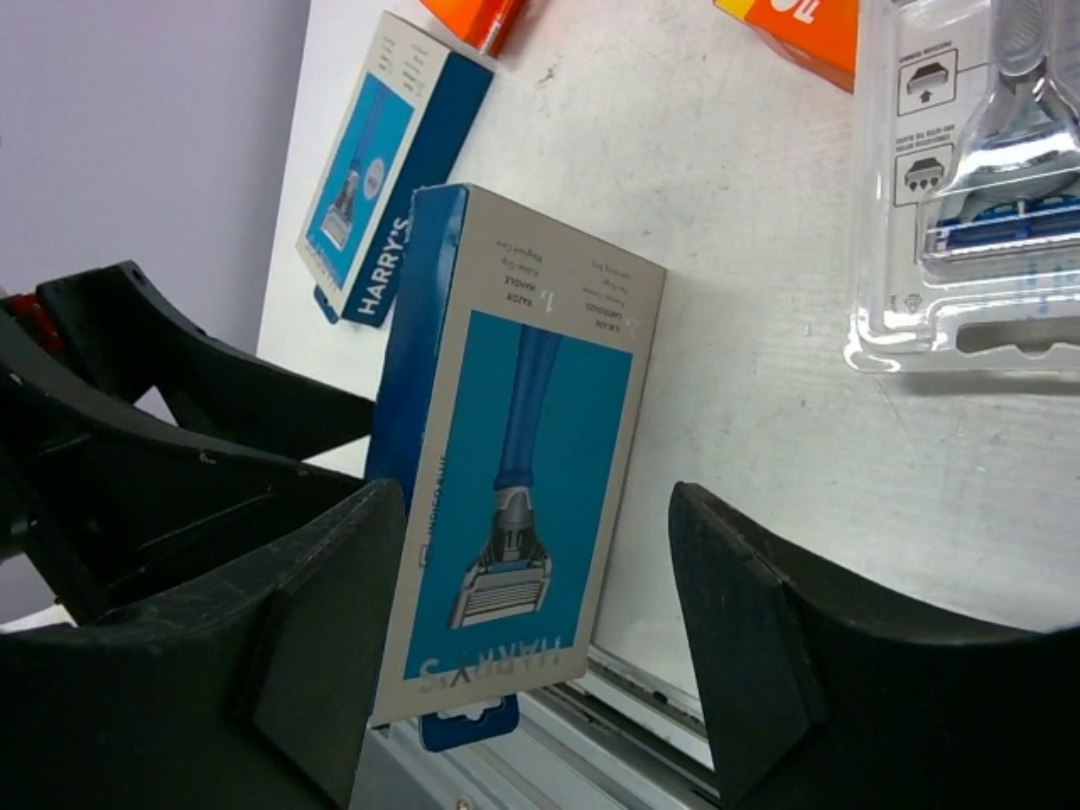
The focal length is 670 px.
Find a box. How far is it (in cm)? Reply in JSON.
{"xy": [523, 328], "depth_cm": 25.1}
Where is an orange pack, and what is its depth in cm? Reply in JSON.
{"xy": [812, 32], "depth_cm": 22.7}
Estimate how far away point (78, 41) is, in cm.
58.2
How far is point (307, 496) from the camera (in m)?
0.198
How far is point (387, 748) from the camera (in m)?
0.421
